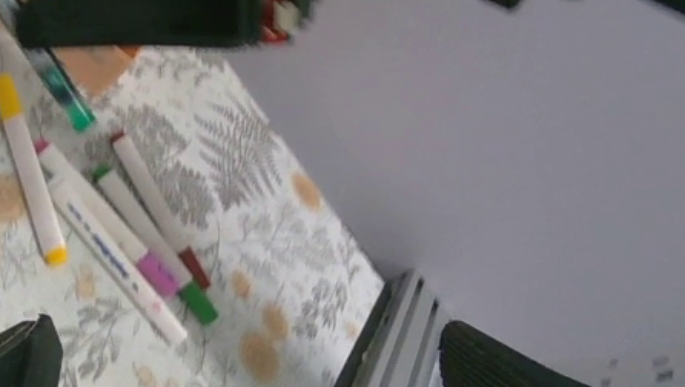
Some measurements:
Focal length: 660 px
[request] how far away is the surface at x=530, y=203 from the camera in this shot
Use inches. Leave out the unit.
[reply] 27.7
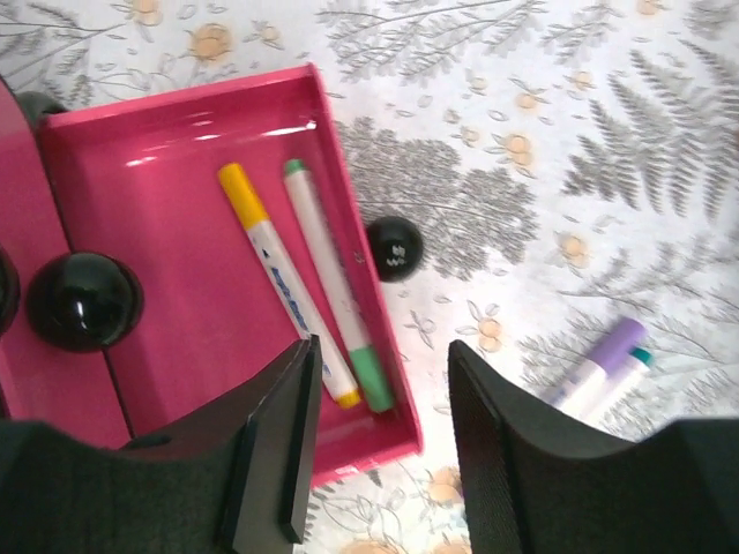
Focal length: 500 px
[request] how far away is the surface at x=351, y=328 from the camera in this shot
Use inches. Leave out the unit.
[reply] 8.9
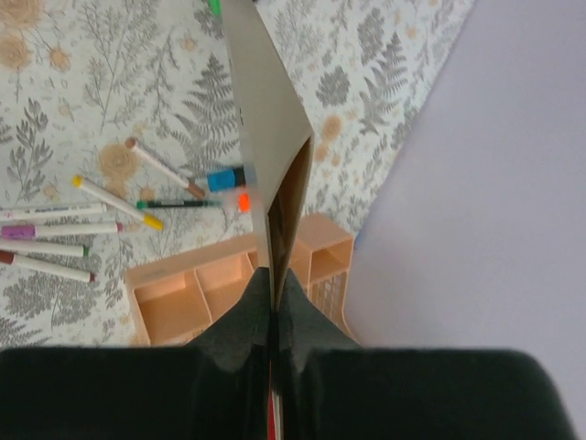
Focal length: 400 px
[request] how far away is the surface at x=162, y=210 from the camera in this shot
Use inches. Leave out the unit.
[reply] 19.8
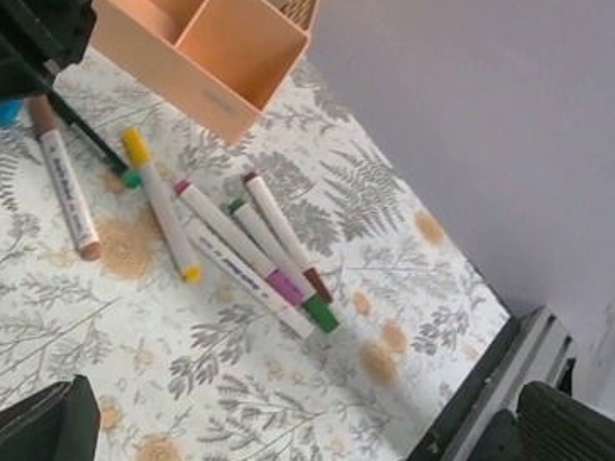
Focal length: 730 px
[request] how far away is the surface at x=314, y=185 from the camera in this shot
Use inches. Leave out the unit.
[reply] 25.7
